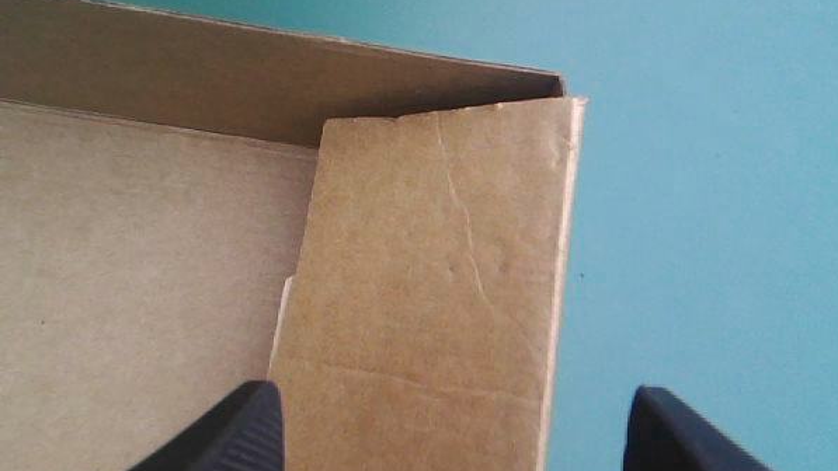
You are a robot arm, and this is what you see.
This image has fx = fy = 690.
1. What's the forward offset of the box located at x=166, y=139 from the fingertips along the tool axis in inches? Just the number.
7.4
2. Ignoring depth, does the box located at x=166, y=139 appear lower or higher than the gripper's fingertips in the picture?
higher
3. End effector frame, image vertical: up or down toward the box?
up
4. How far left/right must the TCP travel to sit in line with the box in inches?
left: 4.8
